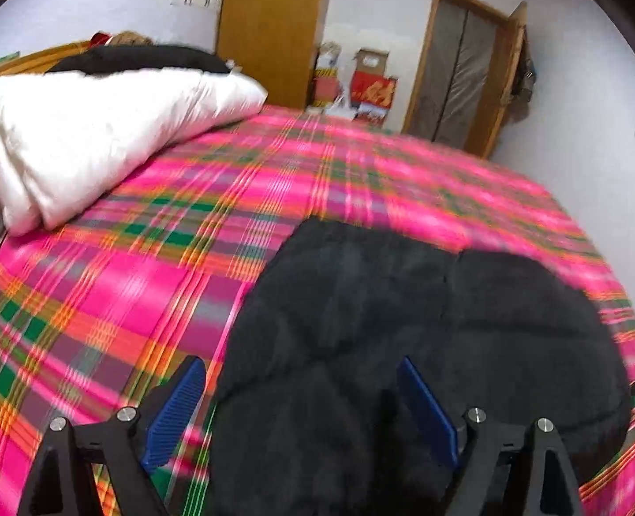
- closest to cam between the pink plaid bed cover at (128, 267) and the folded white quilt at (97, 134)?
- the pink plaid bed cover
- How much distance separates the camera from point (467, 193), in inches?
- about 25.3 in
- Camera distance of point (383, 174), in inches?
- about 23.6 in
